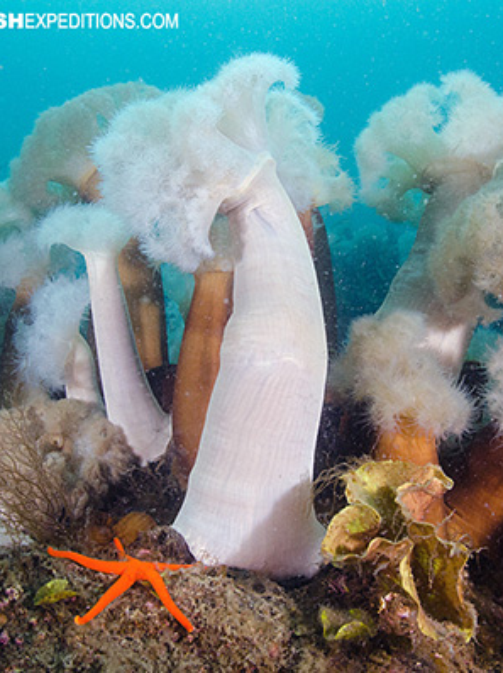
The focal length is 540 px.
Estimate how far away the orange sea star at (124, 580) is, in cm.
39.3
